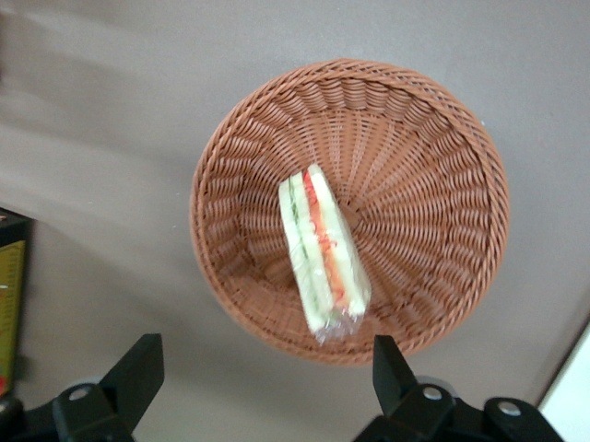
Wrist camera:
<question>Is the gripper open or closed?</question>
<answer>It is open.</answer>
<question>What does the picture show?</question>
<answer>A plastic-wrapped sandwich lies in a round brown wicker basket on a grey surface, with black gripper fingers at the bottom edge.</answer>
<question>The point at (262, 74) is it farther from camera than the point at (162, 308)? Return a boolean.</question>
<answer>False</answer>
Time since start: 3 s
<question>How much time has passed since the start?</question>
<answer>3 seconds have passed since the start.</answer>
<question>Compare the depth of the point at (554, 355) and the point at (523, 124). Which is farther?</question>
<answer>The point at (554, 355).</answer>
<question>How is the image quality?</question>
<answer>The image is slightly soft and grainy, with fairly even lighting and soft shadows.</answer>
